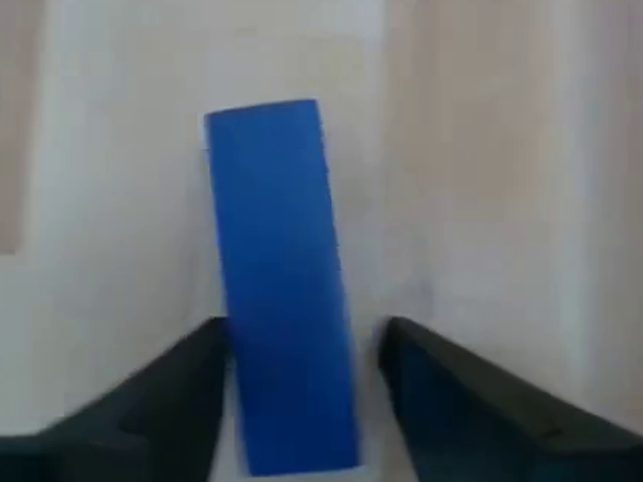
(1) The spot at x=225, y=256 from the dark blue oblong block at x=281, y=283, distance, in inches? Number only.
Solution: 0.5
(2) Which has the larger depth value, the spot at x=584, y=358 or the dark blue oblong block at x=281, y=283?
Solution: spot at x=584, y=358
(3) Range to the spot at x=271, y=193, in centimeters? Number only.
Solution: 9.7
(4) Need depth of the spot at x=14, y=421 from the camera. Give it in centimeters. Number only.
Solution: 11.0
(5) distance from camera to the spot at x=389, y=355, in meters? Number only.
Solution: 0.107
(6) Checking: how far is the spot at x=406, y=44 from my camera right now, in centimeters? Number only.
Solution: 13.3
